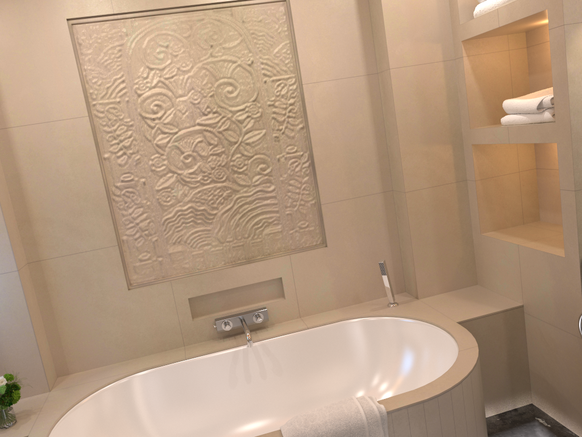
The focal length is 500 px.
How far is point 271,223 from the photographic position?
271 cm

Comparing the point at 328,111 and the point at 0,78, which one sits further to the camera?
the point at 328,111

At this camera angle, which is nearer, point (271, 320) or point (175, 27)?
point (175, 27)

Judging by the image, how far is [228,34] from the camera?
253 centimetres

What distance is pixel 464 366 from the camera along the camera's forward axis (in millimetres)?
1999

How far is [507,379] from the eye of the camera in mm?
2520

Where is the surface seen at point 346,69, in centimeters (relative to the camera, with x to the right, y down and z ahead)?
(30, -79, 267)

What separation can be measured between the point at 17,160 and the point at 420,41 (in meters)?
2.06

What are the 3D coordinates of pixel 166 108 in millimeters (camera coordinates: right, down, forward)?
(-621, -545, 2510)

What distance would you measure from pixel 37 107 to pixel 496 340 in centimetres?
246

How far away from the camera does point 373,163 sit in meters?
2.77

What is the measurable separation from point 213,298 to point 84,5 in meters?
1.56

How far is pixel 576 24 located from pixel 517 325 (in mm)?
1391

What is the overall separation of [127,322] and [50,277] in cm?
43

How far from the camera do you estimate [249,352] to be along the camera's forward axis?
2571mm

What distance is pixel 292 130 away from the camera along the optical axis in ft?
8.76

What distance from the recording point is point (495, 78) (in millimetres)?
2623

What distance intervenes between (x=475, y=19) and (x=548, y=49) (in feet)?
1.38

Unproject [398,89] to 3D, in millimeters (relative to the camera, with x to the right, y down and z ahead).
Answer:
(553, -661, 2589)

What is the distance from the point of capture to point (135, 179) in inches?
99.2
